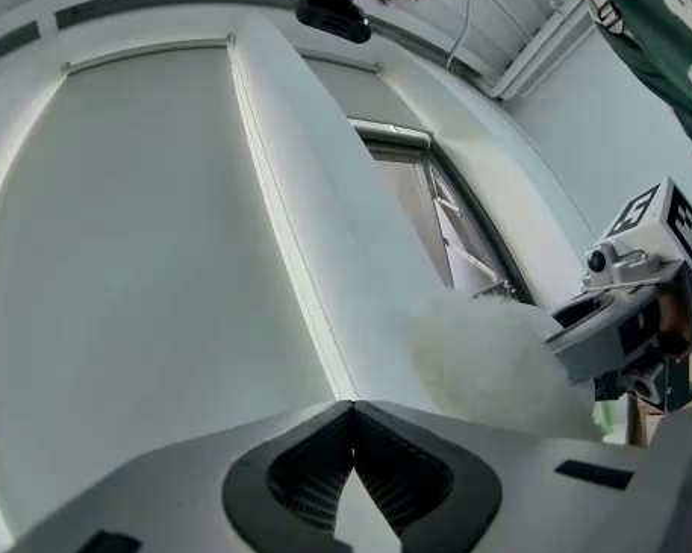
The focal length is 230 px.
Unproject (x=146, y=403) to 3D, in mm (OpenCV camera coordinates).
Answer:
(-285, 176, 233)

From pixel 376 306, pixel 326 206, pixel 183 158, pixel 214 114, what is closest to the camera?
pixel 376 306

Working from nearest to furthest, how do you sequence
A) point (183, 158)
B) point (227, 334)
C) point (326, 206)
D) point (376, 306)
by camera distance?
point (376, 306), point (326, 206), point (227, 334), point (183, 158)

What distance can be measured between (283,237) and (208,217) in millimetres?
149

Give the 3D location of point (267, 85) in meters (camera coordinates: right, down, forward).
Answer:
(-0.158, -0.389, 0.378)

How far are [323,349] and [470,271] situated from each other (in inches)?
32.56

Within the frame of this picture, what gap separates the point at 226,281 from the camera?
346 millimetres

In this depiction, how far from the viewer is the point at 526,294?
73.6cm

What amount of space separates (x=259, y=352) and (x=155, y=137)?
56.6 cm

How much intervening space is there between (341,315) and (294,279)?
0.453ft

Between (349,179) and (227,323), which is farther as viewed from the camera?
(227,323)

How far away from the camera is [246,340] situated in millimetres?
321

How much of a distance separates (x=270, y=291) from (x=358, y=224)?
200 millimetres

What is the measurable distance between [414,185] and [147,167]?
1001 mm

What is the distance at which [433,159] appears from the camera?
93.4 centimetres

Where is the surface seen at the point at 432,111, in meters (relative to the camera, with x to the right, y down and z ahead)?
(0.400, -0.780, 0.913)

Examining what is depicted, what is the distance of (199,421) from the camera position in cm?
25.1

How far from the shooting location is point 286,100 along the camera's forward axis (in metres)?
0.317

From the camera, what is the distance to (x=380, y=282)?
0.224 metres

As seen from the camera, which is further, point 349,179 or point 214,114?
point 214,114

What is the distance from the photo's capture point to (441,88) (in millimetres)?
831

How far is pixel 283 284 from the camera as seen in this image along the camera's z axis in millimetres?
379

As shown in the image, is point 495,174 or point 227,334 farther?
point 495,174
